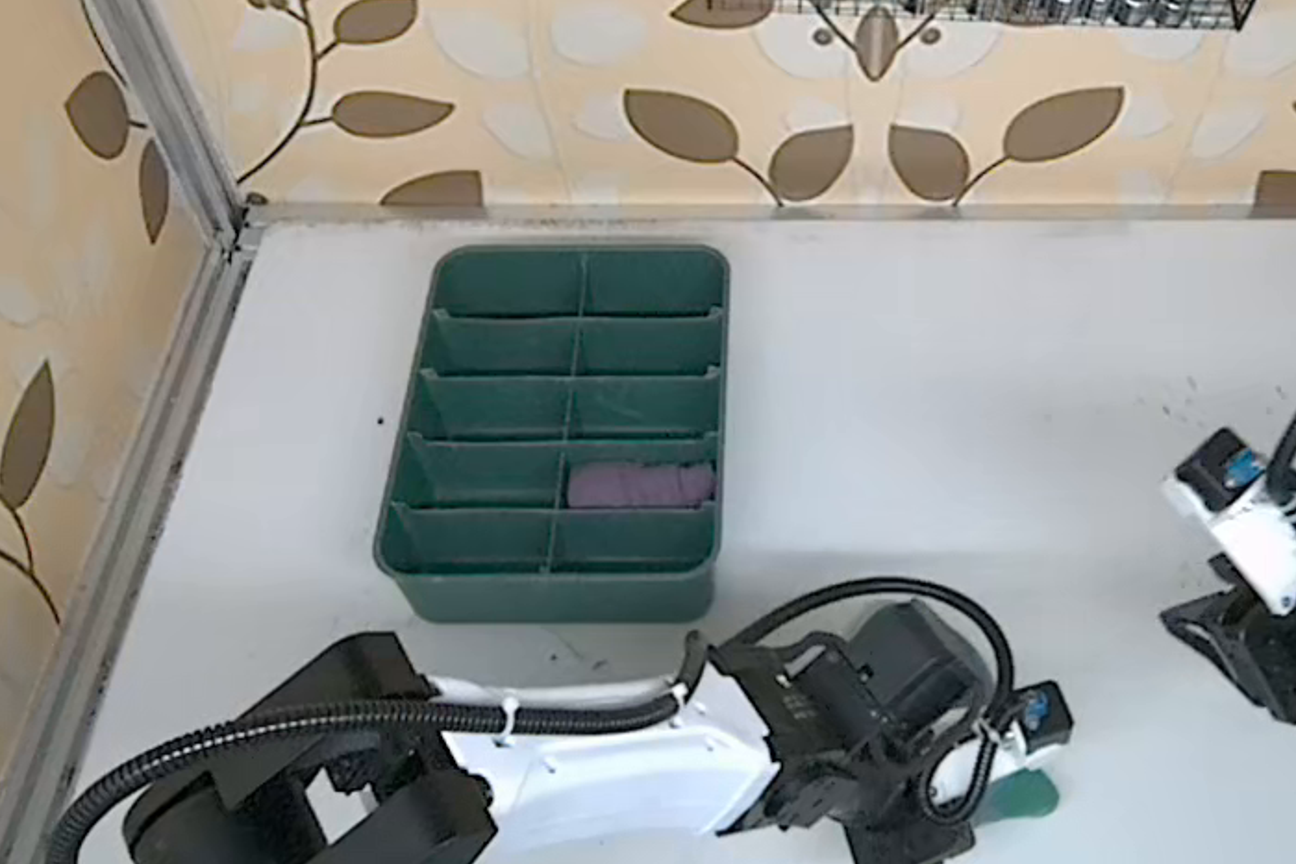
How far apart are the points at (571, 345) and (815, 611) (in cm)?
35.9
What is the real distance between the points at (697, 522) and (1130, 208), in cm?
54.6
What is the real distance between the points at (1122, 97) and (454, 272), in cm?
58.1
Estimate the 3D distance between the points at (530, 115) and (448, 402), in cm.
27.9
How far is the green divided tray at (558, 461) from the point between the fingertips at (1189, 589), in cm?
44.5
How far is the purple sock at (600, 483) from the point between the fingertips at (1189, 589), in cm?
41.5
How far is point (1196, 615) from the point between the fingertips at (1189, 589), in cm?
8.3
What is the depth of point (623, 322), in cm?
106.8
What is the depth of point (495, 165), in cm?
122.1
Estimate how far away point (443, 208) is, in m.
1.25
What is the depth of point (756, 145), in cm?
121.1
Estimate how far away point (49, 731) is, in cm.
97.3
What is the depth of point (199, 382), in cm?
114.0
